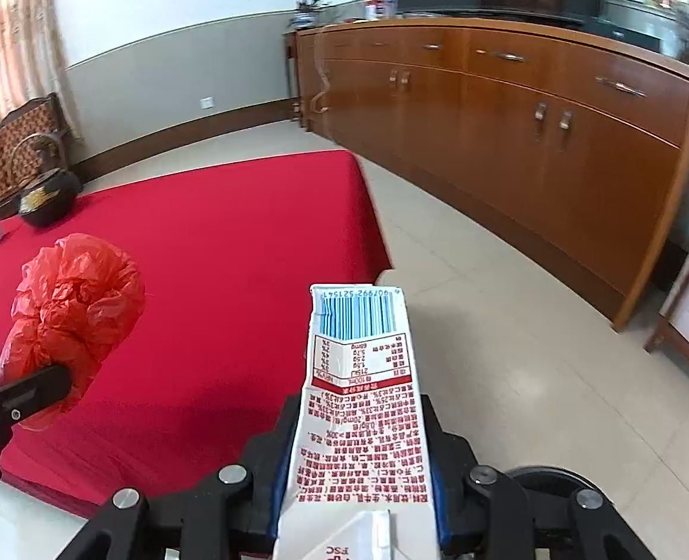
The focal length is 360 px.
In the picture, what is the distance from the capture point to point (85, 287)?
0.451ft

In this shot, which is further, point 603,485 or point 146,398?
point 603,485

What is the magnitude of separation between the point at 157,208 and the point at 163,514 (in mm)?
534

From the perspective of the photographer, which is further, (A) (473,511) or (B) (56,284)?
(B) (56,284)

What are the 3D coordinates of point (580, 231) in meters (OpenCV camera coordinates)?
(0.667, -0.154, 0.867)

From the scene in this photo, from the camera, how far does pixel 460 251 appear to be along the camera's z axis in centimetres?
114.0

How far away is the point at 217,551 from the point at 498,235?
1298 mm

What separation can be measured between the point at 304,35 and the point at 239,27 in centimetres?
70.1

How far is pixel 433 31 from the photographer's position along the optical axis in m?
1.069

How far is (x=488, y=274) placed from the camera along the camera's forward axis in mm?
1040

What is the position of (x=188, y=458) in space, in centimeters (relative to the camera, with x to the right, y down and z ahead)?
(-12.5, 13.7, 24.1)

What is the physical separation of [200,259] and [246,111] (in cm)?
267.6

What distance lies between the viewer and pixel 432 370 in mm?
775

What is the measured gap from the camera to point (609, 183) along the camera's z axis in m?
0.732

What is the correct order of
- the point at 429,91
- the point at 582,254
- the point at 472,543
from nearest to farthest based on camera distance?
the point at 472,543, the point at 582,254, the point at 429,91

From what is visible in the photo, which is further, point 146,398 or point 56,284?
point 146,398

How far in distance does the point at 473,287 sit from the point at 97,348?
984 mm

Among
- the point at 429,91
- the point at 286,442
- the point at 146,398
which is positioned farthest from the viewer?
the point at 429,91

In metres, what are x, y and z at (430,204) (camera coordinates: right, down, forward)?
(0.346, -0.309, 1.418)

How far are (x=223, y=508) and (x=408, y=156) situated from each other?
159.0 cm

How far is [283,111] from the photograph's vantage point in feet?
8.935

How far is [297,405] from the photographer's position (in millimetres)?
97

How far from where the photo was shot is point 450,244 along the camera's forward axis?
1177 mm
